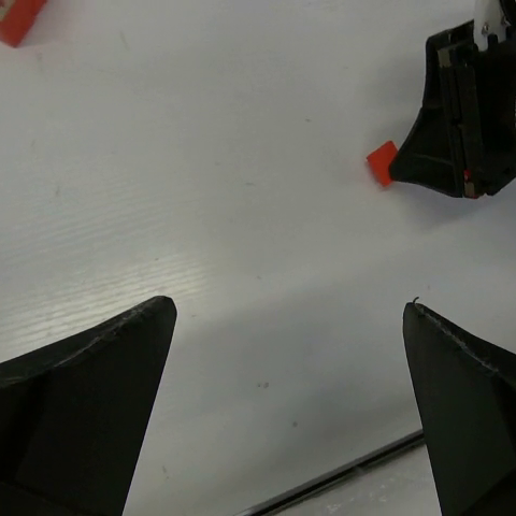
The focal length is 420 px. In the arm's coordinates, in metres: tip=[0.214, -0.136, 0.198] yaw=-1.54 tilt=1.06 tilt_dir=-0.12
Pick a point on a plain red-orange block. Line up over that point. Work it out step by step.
Plain red-orange block: pixel (5, 20)
Going straight down, the gripper lands at: (237, 320)
Error right in the picture ≈ -0.169 m
Error up in the picture ≈ 0.204 m
Picture right, in the arm's axes = (cos(yaw), sin(yaw)) = (cos(-1.54), sin(-1.54)) = (0.031, -1.000)
Picture up, in the arm's axes = (-sin(yaw), cos(yaw)) = (1.000, 0.031)
Move = error right × picture right + error up × picture up = -0.169 × (0.031, -1.000) + 0.204 × (1.000, 0.031) = (0.199, 0.175) m
Target = tip + move = (0.214, -0.136) + (0.199, 0.175) = (0.413, 0.039) m
Distance to move = √(0.199² + 0.175²) = 0.265 m
Lined up before the move (within 0.02 m)? 0.265 ≥ 0.02, so no
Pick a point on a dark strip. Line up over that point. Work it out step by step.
Dark strip: pixel (402, 446)
Going straight down, the gripper lands at: (237, 320)
Error right in the picture ≈ 0.139 m
Error up in the picture ≈ -0.103 m
Picture right, in the arm's axes = (cos(yaw), sin(yaw)) = (cos(-1.54), sin(-1.54)) = (0.031, -1.000)
Picture up, in the arm's axes = (-sin(yaw), cos(yaw)) = (1.000, 0.031)
Move = error right × picture right + error up × picture up = 0.139 × (0.031, -1.000) + (-0.103) × (1.000, 0.031) = (-0.099, -0.142) m
Target = tip + move = (0.214, -0.136) + (-0.099, -0.142) = (0.115, -0.278) m
Distance to move = √((-0.099)² + (-0.142)²) = 0.173 m
Lined up before the move (within 0.02 m)? 0.173 ≥ 0.02, so no
